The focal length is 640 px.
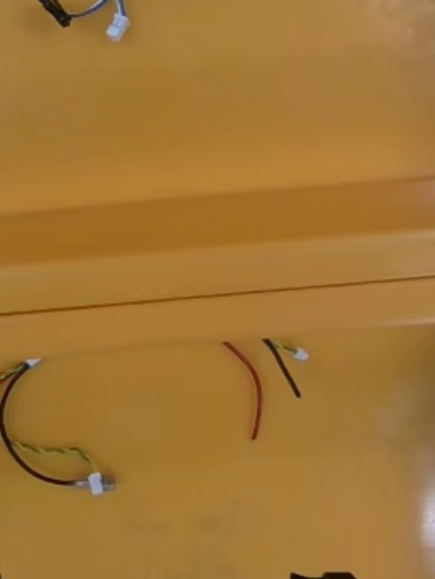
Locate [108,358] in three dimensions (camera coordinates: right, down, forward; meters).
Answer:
(-0.047, 0.029, 0.267)

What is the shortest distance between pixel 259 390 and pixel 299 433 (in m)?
0.028

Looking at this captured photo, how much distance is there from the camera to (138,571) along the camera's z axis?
11.80 inches

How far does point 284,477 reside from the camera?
0.291 m

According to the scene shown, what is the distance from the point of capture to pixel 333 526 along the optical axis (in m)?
0.302

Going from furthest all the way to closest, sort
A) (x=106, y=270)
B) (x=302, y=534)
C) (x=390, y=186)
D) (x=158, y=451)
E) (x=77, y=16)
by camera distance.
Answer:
(x=302, y=534)
(x=158, y=451)
(x=390, y=186)
(x=77, y=16)
(x=106, y=270)

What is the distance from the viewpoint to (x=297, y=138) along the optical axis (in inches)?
9.74

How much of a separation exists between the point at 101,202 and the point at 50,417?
9.8 cm

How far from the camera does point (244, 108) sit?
0.242 metres

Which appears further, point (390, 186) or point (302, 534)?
point (302, 534)

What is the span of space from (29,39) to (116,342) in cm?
11.9

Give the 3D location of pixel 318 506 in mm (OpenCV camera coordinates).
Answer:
(46, 100, 298)

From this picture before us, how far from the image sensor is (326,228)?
205 millimetres

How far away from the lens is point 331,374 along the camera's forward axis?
279mm

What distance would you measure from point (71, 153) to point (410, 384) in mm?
173

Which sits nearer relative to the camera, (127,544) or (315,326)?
(315,326)

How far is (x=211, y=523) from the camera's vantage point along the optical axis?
0.295 meters
